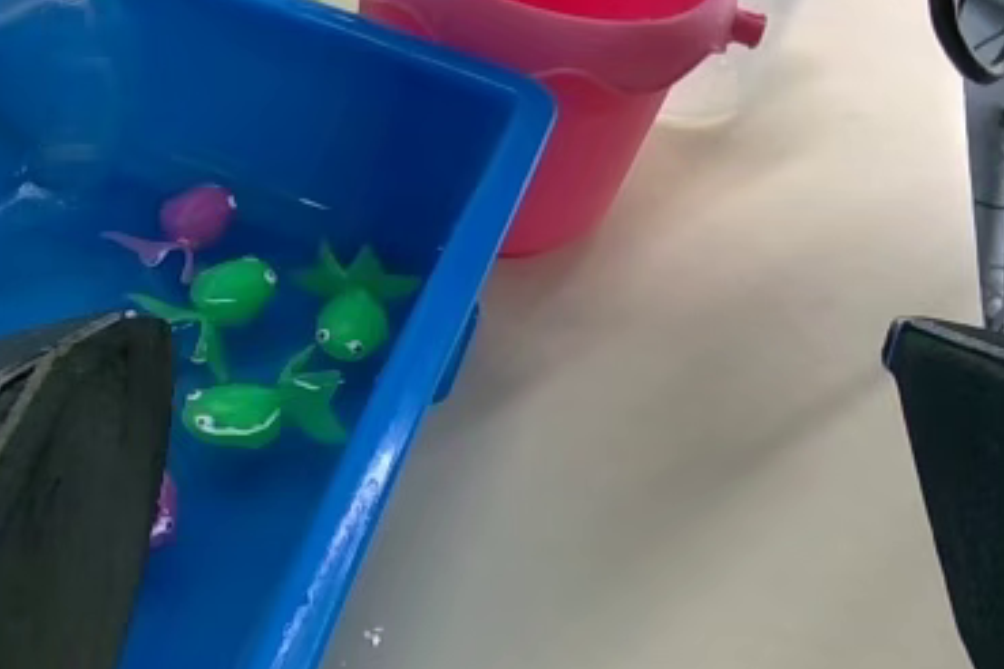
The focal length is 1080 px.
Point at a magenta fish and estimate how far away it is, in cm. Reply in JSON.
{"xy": [194, 216], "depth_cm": 28.2}
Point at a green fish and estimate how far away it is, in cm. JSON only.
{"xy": [232, 295], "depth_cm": 26.7}
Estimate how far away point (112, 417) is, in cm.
7.9
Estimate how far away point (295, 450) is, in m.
0.261
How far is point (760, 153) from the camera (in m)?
0.426
